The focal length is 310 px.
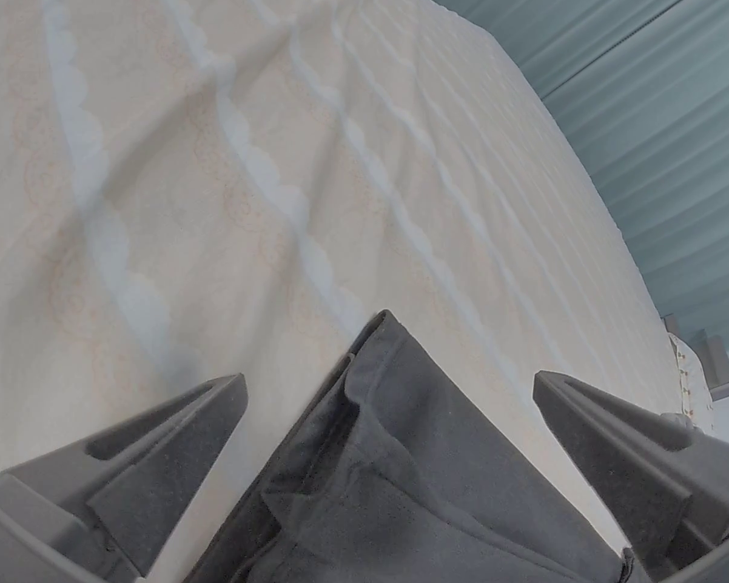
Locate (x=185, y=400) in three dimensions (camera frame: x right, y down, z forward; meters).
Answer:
(-0.048, 0.031, 0.080)

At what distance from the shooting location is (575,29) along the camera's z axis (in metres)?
0.863

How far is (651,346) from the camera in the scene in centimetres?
64.8

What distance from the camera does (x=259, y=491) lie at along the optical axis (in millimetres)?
106

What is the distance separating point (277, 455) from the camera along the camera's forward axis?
0.380ft

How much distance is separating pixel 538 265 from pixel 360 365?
0.845 ft

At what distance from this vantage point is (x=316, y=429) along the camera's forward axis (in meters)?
0.127

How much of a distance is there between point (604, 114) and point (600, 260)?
1.007m

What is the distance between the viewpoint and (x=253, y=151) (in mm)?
144

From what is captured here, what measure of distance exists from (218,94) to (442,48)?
444 millimetres

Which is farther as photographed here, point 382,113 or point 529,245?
point 529,245

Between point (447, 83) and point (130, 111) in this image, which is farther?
point (447, 83)

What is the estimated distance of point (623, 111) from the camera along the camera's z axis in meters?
0.931

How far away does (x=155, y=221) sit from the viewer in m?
0.109

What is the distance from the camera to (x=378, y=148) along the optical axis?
0.205m

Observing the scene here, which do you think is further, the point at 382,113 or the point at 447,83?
the point at 447,83

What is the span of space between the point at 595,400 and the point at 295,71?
0.234 meters

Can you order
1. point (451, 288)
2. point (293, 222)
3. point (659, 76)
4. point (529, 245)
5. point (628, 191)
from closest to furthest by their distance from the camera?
point (293, 222)
point (451, 288)
point (529, 245)
point (659, 76)
point (628, 191)

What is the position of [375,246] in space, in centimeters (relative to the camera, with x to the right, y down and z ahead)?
(0.6, -2.6, 17.8)

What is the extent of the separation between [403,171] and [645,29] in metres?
1.543

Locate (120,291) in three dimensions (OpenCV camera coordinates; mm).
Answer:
(-86, 4, 97)

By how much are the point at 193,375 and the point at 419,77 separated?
34.6 centimetres

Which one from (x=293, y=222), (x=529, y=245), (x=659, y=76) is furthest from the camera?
(x=659, y=76)
